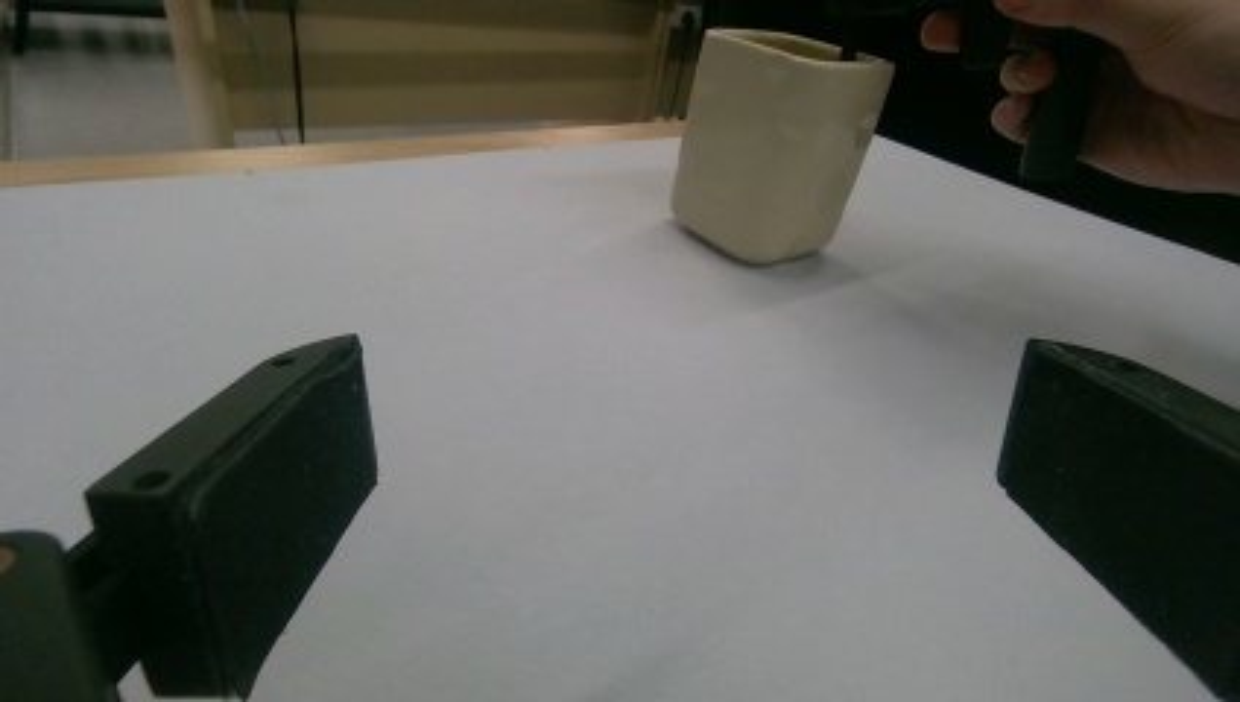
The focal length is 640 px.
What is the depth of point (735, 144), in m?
0.33
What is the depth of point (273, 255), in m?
0.28
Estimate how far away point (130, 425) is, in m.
0.19
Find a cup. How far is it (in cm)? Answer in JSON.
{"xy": [785, 103], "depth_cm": 30.3}
